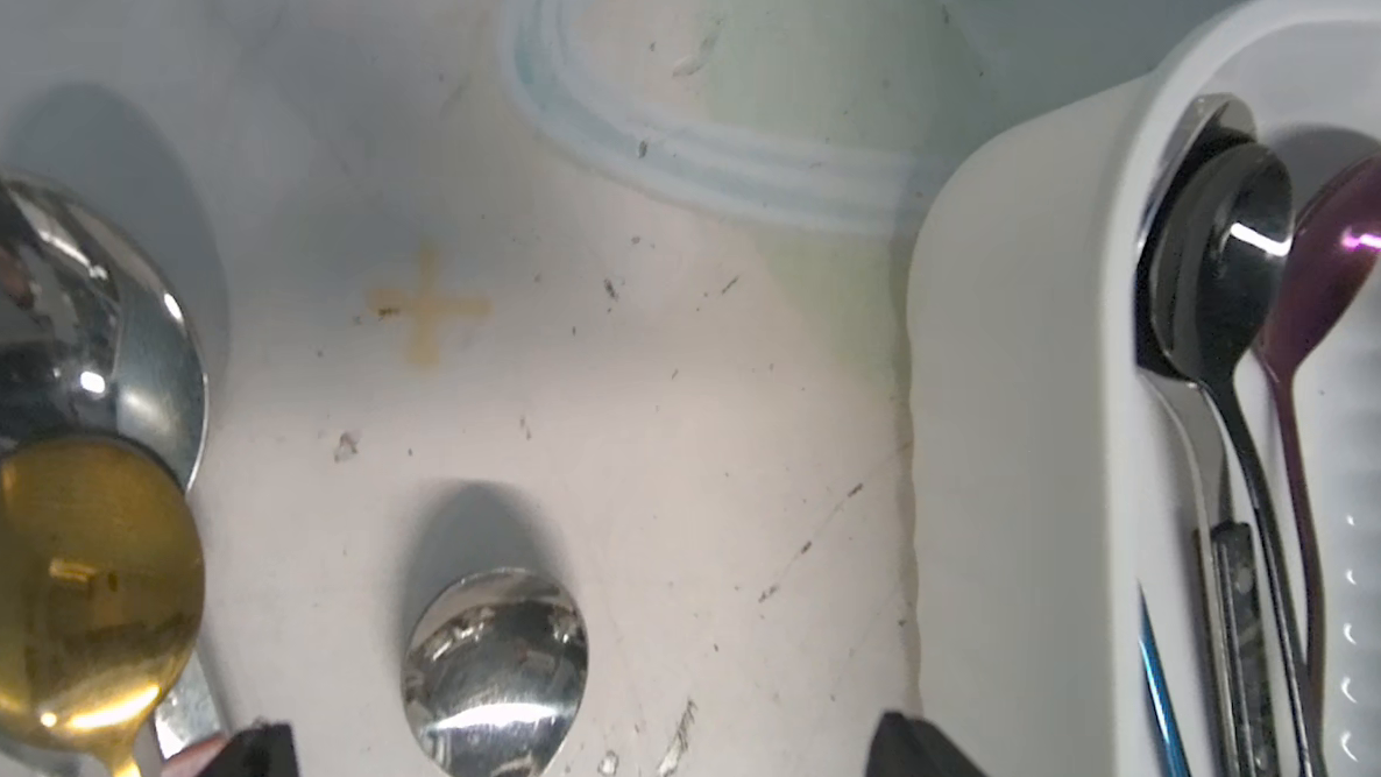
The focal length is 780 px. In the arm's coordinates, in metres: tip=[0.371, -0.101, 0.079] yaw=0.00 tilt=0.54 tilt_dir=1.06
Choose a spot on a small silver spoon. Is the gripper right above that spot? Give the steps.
Small silver spoon: at (497, 662)
Spot straight below the gripper: (511, 566)
Error right in the image: about -0.003 m
Error up in the image: about -0.014 m
Image right, in the arm's axes = (cos(yaw), sin(yaw)) = (cos(0.00), sin(0.00)) = (1.000, 0.000)
Image up, in the arm's axes = (-sin(yaw), cos(yaw)) = (0.000, 1.000)
Move = error right * image right + error up * image up = -0.003 * (1.000, 0.000) + (-0.014) * (0.000, 1.000) = (-0.003, -0.014) m
New position = tip + move = (0.371, -0.101) + (-0.003, -0.014) = (0.368, -0.115) m
Distance to move = sqrt((-0.003)^2 + (-0.014)^2) = 0.014 m
Lined up (within 0.02 m)? 0.014 < 0.02, so yes
